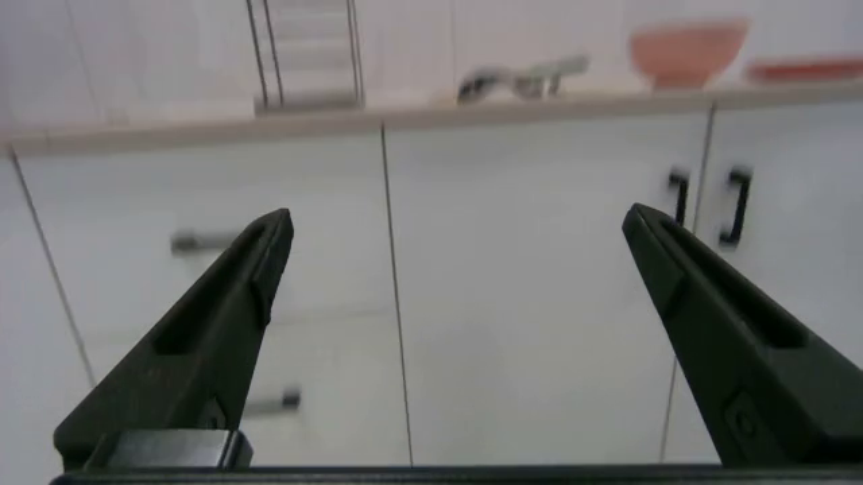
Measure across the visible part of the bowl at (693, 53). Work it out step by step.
Actual span ≈ 13.8 cm
Edge pixels: (632, 59), (739, 50)
Apparent span = sqrt((739 - 632)^2 + (59 - 50)^2) = 107 px
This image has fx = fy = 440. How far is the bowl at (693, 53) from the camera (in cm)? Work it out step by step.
Depth = focal length * actual span / apparent span = 440 * 13.8 / 107 = 56.7 cm
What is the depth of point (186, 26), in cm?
51.8
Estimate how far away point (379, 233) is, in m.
0.525
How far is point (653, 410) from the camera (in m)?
0.658
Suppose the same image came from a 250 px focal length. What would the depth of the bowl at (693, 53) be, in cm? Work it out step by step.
Depth = focal length * actual span / apparent span = 250 * 13.8 / 107 = 32.2 cm
